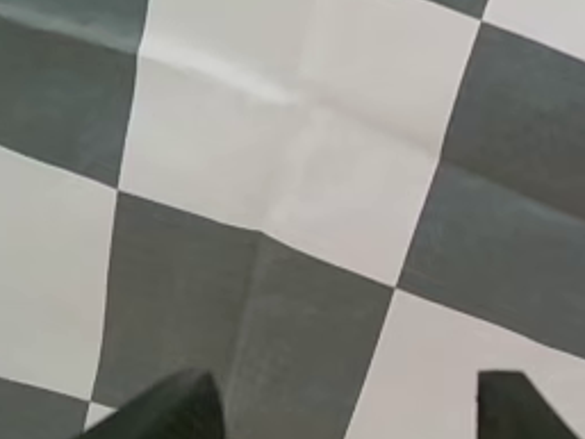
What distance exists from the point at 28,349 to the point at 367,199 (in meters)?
0.25

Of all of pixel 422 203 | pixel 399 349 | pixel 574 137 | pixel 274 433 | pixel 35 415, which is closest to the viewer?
pixel 574 137

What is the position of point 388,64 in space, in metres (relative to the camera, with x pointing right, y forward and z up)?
(0.044, 0.403, 0.071)

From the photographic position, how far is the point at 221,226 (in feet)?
1.60

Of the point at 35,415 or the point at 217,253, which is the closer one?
the point at 217,253

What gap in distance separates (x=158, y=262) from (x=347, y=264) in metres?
0.11

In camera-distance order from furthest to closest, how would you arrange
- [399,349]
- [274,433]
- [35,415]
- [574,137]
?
1. [35,415]
2. [274,433]
3. [399,349]
4. [574,137]

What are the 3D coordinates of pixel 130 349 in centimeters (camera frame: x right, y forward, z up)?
(-9.3, 55.3, -7.6)

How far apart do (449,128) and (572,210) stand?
0.07 m

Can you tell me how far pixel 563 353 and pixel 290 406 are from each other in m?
0.17

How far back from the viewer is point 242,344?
52.5 centimetres

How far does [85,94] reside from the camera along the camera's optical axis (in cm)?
46.9

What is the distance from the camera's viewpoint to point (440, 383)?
48.9 cm

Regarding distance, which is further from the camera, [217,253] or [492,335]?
[217,253]

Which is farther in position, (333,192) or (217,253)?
(217,253)

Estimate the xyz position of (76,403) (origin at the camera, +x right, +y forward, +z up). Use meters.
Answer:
(-0.131, 0.586, -0.114)

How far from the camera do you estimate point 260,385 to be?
1.764ft

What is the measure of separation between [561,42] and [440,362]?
197 millimetres

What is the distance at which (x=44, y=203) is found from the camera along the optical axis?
1.686ft

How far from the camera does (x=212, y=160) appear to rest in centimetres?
46.6

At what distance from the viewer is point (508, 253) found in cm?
43.1

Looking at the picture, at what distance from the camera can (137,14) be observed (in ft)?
1.43

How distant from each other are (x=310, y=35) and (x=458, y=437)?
0.25 meters
